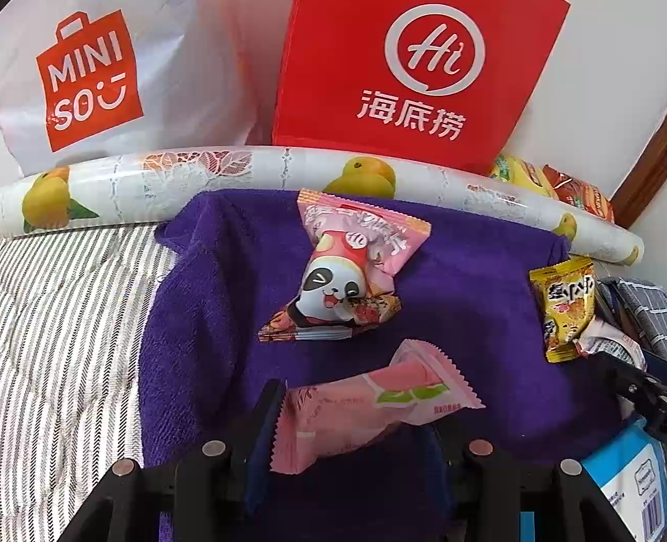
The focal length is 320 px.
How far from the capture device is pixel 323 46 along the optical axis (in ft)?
0.635

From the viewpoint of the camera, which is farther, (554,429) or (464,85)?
(464,85)

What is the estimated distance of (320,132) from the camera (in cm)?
25.1

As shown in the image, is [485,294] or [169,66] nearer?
[169,66]

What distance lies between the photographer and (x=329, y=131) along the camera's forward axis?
0.824 feet

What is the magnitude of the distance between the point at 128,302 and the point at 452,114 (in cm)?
29.0

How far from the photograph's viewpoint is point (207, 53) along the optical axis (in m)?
0.172

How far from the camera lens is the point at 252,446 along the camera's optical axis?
7.3 cm

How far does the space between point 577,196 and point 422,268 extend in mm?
378

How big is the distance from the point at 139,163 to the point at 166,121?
0.036m

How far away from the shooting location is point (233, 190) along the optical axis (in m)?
0.200

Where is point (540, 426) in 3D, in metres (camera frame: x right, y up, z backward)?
(0.137, -0.099, -0.158)

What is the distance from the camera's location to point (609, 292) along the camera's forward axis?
28.5 centimetres

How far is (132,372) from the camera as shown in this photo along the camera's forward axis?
0.466ft

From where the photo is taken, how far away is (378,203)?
22.7 centimetres

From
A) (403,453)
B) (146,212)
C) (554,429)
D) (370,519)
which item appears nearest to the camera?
(370,519)

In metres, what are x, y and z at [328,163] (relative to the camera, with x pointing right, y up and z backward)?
(-0.004, 0.076, -0.214)

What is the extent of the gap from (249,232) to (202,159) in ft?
0.202

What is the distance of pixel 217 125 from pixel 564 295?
308 millimetres

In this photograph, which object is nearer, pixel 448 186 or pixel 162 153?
pixel 162 153

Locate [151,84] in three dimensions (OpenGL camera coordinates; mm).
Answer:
(-124, 131, -162)

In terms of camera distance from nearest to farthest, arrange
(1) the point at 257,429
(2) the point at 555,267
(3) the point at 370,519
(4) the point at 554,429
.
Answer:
1. (1) the point at 257,429
2. (3) the point at 370,519
3. (4) the point at 554,429
4. (2) the point at 555,267

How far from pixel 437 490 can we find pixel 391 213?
0.151 metres
